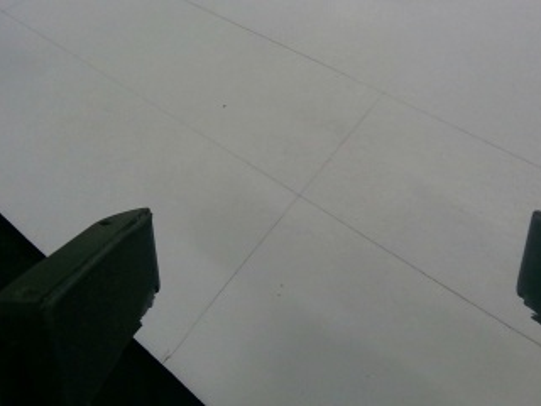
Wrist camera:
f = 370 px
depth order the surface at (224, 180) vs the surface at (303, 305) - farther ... the surface at (224, 180)
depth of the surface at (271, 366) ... 17.3 cm
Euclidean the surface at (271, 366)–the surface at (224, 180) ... 10.6 cm
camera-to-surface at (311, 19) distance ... 27.6 cm
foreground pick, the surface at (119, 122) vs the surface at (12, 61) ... the surface at (119, 122)
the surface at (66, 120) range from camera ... 25.8 cm
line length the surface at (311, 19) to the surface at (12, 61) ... 22.7 cm
